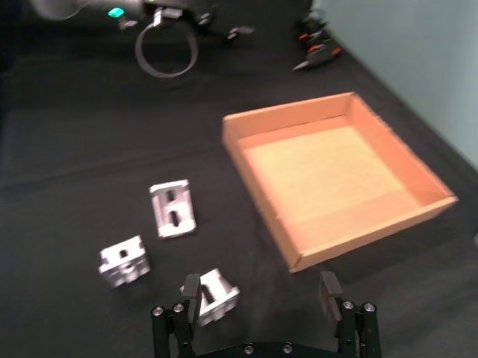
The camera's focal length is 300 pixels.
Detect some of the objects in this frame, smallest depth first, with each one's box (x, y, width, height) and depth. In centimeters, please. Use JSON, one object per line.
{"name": "silver metal bracket", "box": [99, 236, 51, 51], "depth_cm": 24.4}
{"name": "silver metal bracket", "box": [198, 268, 42, 58], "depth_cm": 25.7}
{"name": "silver metal bracket", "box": [150, 180, 46, 58], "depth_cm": 31.6}
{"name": "cardboard box", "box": [223, 93, 234, 178], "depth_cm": 37.9}
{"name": "black orange tool", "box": [293, 16, 49, 55], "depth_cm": 54.0}

